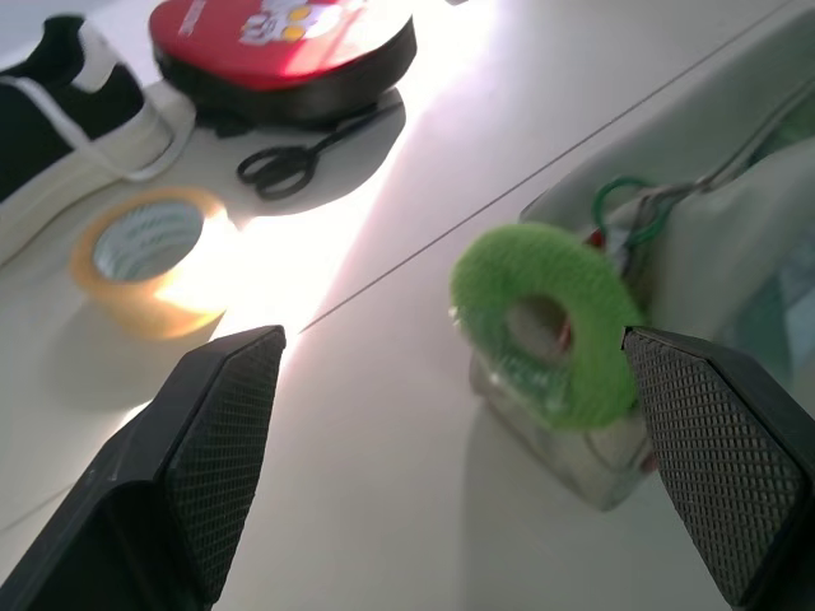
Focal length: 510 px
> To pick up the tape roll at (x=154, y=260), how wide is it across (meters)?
Around 0.09 m across.
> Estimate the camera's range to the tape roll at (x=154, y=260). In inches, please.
Looks like 14 in.
